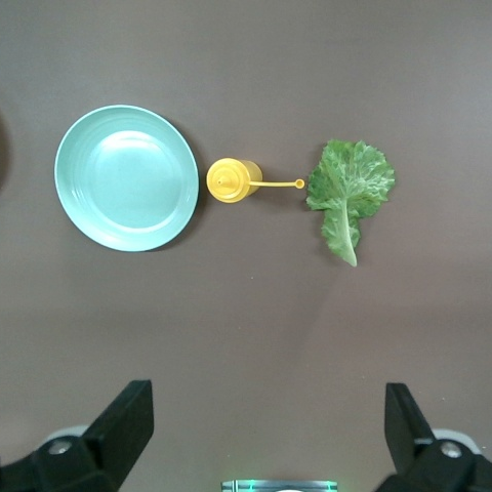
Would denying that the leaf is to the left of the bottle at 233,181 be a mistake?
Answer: no
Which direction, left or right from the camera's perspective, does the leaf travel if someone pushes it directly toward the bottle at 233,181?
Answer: left
